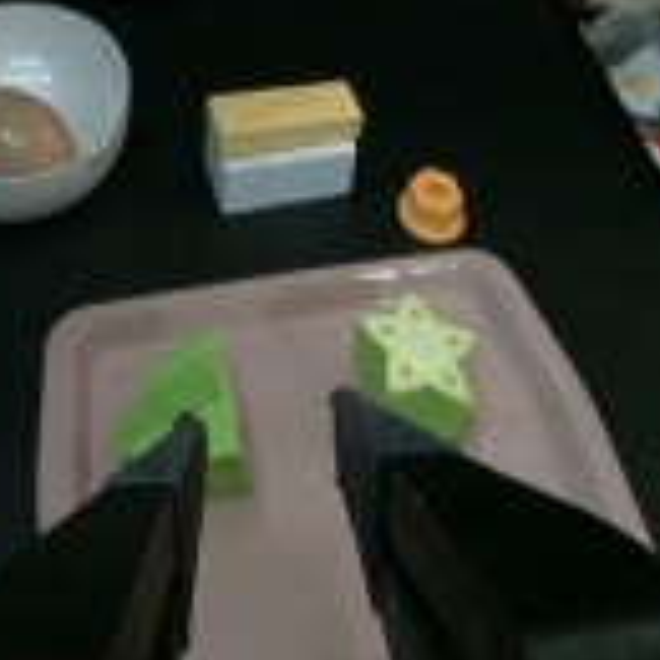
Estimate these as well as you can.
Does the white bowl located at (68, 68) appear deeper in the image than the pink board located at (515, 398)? yep
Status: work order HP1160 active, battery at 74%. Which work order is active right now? The active work order is HP1160.
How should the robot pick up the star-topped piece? Close the jaws gently on its opposite sides and lift it straight up.
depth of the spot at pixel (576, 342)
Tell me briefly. Roughly 38.5 cm from the viewpoint.
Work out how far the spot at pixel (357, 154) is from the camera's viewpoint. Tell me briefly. Estimated at 43.9 cm.
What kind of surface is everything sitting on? The things are laid out on a dark, nearly black surface.
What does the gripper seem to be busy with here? It seems to be picking up or placing toy-like food pieces.
